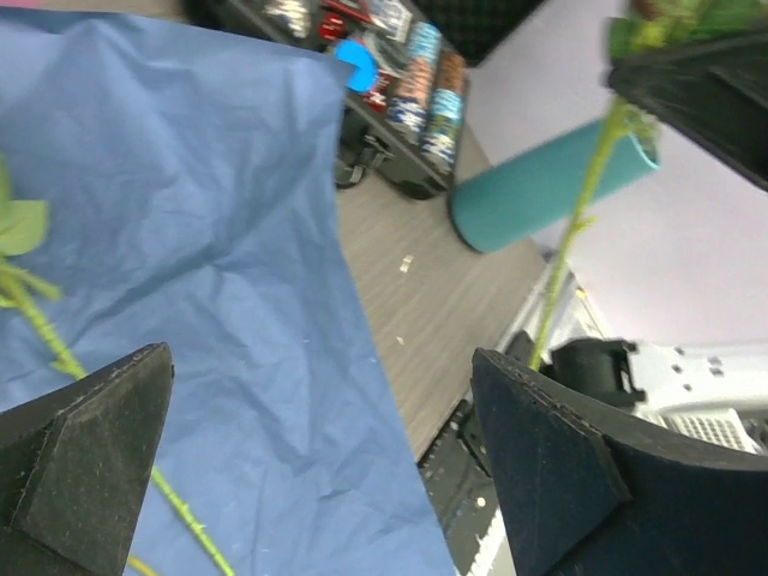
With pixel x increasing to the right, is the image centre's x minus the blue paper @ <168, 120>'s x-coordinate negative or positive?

positive

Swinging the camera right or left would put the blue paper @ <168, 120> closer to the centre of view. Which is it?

left

